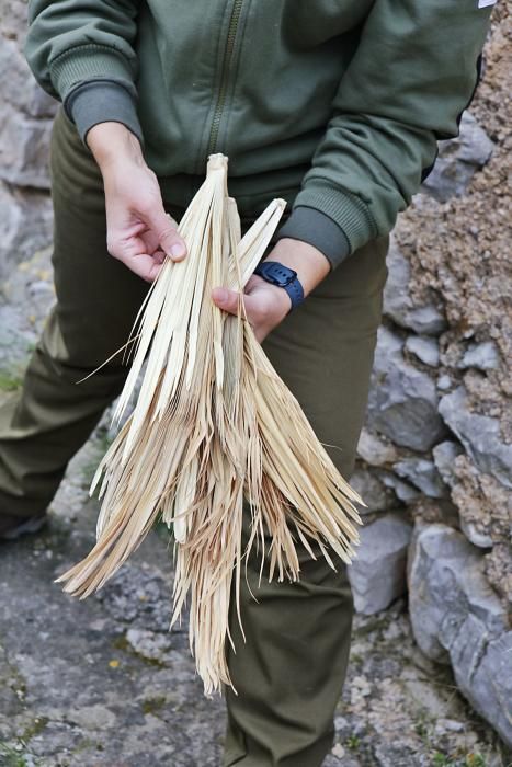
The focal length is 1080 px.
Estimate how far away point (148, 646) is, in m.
2.289
